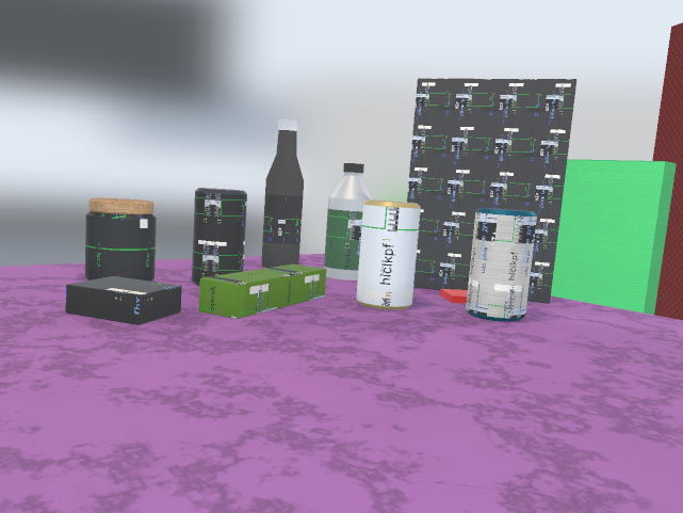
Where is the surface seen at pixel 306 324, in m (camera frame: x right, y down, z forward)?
(-0.035, 0.067, 0.628)

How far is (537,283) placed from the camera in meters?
0.860

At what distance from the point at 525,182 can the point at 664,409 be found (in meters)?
0.448

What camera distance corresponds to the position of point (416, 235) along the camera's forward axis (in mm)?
738

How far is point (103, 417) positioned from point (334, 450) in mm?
133

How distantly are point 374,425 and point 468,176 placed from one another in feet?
1.835

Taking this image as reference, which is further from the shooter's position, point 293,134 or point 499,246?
point 293,134

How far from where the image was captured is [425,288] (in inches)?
35.74

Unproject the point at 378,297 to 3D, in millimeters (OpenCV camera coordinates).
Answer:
(42, 46, 731)

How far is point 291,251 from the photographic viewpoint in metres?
1.000

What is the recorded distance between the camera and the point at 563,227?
2410 mm

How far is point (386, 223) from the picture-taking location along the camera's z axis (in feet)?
2.364

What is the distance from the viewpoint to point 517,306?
0.715m

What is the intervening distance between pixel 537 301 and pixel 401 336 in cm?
32.4

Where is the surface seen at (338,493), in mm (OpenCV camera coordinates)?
(-1, 109, 291)

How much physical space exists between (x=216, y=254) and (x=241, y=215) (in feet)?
0.188

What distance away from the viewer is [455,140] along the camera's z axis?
877 millimetres

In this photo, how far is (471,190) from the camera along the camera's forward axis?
2.875 ft

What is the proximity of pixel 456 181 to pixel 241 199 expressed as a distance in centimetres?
29.6
